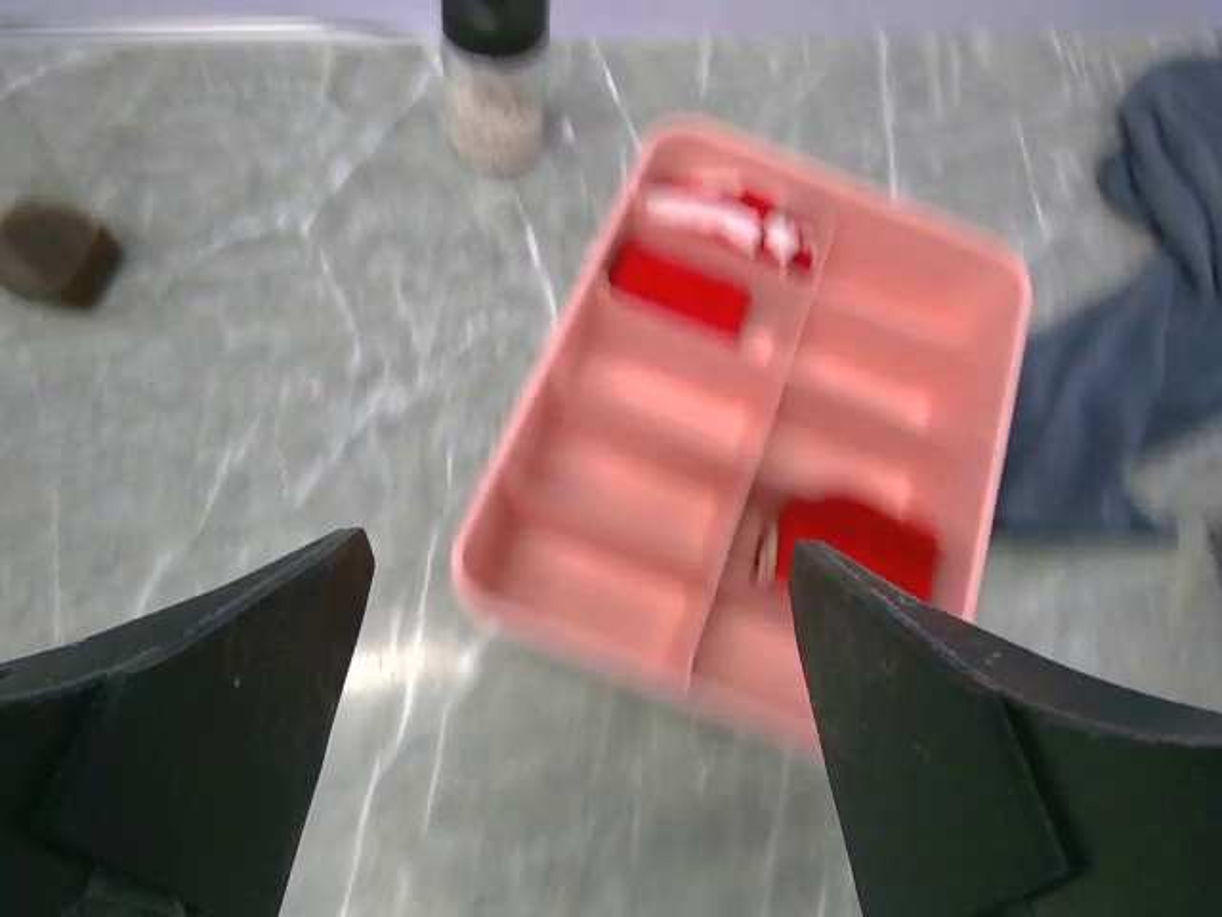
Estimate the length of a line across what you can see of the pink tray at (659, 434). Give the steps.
Real span: about 23.5 cm
Opposite edges: (546, 351), (988, 531)
Apparent span = sqrt((988 - 546)^2 + (531 - 351)^2) = 477 px
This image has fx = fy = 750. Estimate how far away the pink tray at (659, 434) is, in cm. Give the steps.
Distance = focal length * real span / apparent span = 750 * 23.5 / 477 = 36.9 cm
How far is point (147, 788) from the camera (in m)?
0.079
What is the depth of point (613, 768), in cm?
38.4
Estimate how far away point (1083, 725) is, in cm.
5.7
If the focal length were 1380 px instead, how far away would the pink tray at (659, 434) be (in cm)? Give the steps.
Distance = focal length * real span / apparent span = 1380 * 23.5 / 477 = 68.0 cm
